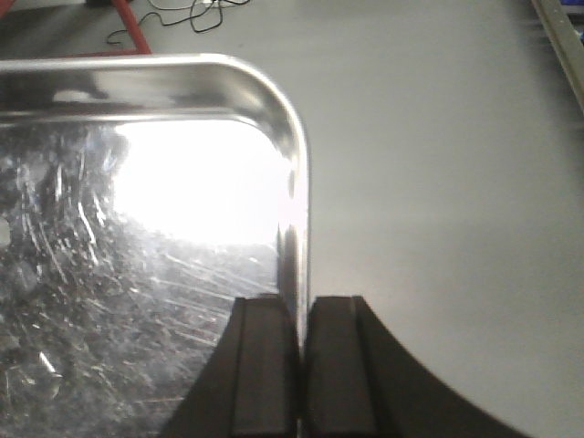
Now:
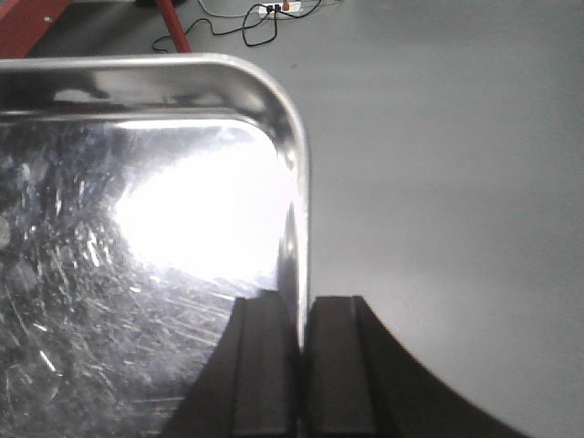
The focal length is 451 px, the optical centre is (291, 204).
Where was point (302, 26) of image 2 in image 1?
[245, 11]
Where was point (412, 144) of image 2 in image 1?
[355, 106]
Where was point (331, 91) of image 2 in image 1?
[278, 67]
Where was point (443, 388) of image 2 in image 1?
on the gripper
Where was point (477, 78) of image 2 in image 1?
[409, 43]
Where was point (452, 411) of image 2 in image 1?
on the gripper
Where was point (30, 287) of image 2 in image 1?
moved
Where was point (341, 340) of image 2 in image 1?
on the gripper
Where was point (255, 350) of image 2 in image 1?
on the gripper
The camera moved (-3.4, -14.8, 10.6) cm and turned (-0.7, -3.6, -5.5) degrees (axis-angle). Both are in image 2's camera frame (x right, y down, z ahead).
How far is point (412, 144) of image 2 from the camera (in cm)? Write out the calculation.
Same point in image 1: (355, 106)
Lens distortion: small
Without the rotation = (355, 106) rotated by (0.7, 3.6, 5.5) degrees = (394, 107)
Parallax in y = 107 − 144 = -37 px
Pixels from centre = 107 − 204 = -97 px
Depth = (focal length × move down − pixels from centre × move ahead) ÷ parallax = (451 × (-14.8) − (-97) × 10.6) ÷ (-37) = (-6674.8 − (-1028.2)) ÷ (-37) = -5646.6 ÷ (-37) = 152.6 cm
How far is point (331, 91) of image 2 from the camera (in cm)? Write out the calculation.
Same point in image 1: (278, 67)
Lens distortion: small
Without the rotation = (278, 67) rotated by (0.7, 3.6, 5.5) degrees = (320, 62)
Parallax in y = 62 − 91 = -29 px
Pixels from centre = 62 − 204 = -142 px
Depth = (focal length × move down − pixels from centre × move ahead) ÷ parallax = (451 × (-14.8) − (-142) × 10.6) ÷ (-29) = (-6674.8 − (-1505.2)) ÷ (-29) = -5169.6 ÷ (-29) = 178.3 cm
